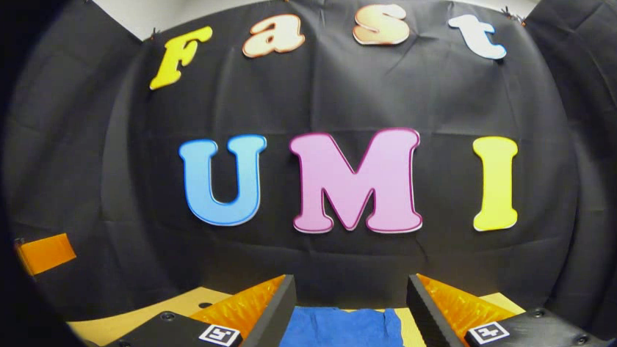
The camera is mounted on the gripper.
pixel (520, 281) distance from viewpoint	476 mm
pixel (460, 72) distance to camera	565 mm
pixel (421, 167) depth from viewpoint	582 mm
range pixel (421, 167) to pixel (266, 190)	450 mm
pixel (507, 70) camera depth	519 mm
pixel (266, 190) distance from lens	692 mm
